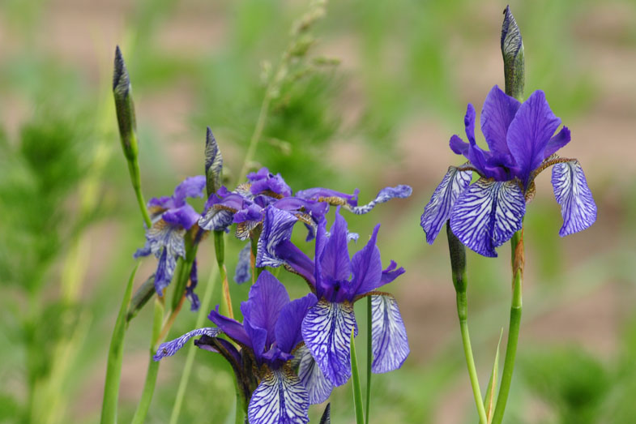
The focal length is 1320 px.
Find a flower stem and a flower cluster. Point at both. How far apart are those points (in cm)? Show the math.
Flower stem: pixel (369, 362), depth ≈ 50.4 cm
Flower cluster: pixel (272, 321), depth ≈ 51.0 cm
Difference in the image plane ≈ 4.0 cm
Depth difference = 51.0 − 50.4 = 0.6 cm
Total distance = √(difference in the image plane² + depth difference²) = √(4.0² + 0.6²) = 4.0 cm
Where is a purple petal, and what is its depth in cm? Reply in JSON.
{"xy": [279, 410], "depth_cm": 48.2}
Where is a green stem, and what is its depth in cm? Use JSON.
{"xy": [142, 398], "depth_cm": 53.2}
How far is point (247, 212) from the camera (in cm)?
50.6
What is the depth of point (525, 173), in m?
0.509
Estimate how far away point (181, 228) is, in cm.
55.0
